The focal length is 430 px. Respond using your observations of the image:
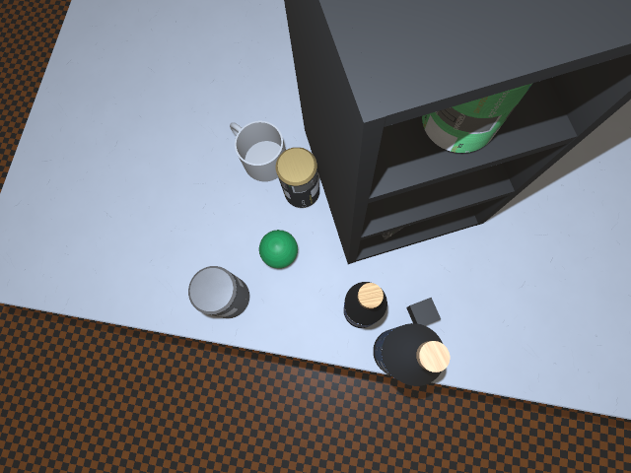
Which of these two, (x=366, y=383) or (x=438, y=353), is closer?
(x=438, y=353)

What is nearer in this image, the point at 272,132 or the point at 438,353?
the point at 438,353

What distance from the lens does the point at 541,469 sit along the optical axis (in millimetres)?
1479

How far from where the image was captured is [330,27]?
296 millimetres

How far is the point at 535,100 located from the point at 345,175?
216 mm

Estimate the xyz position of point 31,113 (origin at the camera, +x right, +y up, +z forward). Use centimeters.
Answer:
(-57.4, 24.8, 87.0)

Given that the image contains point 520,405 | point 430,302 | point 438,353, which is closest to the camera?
point 438,353

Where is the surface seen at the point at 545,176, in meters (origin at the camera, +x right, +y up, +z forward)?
(0.417, 0.108, 0.781)

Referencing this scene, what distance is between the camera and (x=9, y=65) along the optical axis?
2.003 m

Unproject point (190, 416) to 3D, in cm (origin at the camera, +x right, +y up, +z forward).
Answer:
(-45.8, -66.1, 158.1)

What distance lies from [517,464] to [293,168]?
1411 millimetres

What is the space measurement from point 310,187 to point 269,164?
3.55 inches

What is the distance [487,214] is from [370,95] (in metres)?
0.490

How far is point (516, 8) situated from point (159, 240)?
67.2 centimetres

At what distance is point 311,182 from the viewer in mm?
689

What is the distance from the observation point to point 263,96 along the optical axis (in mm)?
852

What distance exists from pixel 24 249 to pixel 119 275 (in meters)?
0.194

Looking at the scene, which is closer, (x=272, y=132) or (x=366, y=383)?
(x=272, y=132)

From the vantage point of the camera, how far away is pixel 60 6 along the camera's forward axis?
6.795 ft

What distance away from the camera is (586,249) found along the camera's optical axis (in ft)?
2.443

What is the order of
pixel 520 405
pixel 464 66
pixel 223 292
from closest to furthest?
1. pixel 464 66
2. pixel 223 292
3. pixel 520 405

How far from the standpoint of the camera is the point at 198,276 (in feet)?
2.153

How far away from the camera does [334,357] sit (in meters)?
0.723
